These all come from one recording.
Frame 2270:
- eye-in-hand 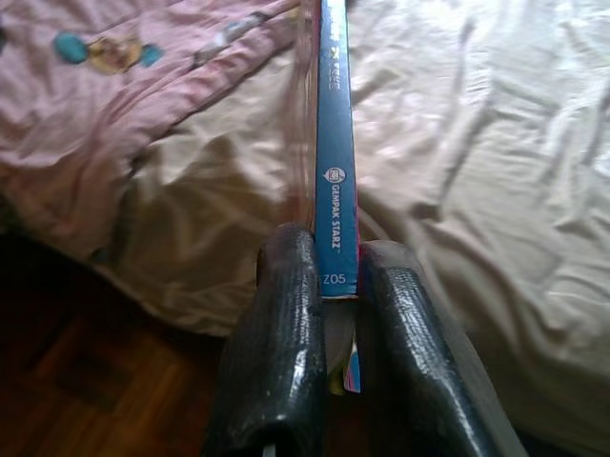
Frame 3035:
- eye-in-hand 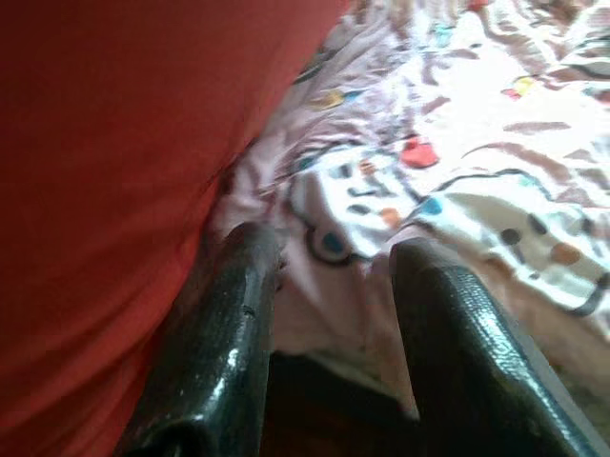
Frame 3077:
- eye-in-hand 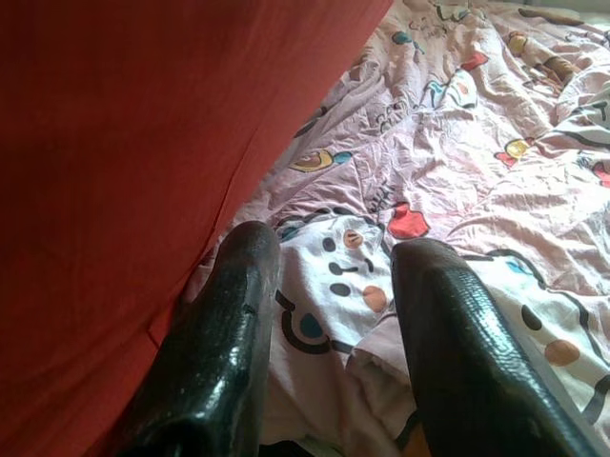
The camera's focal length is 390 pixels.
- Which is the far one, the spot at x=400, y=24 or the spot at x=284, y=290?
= spot at x=400, y=24
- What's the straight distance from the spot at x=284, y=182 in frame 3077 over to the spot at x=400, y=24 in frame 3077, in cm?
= 64
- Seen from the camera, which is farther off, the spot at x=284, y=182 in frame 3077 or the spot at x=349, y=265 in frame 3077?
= spot at x=284, y=182 in frame 3077
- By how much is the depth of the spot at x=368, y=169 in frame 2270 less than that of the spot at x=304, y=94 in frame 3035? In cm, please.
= 19
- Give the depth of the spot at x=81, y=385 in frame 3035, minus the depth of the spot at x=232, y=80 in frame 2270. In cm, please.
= -26
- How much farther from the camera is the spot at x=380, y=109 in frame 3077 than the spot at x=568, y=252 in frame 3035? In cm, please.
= 32
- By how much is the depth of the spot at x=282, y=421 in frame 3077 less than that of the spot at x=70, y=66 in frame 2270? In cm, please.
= 9
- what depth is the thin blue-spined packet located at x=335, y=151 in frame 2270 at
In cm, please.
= 10
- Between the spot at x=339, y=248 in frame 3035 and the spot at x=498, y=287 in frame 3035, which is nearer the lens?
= spot at x=498, y=287 in frame 3035
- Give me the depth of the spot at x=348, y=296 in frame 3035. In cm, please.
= 40
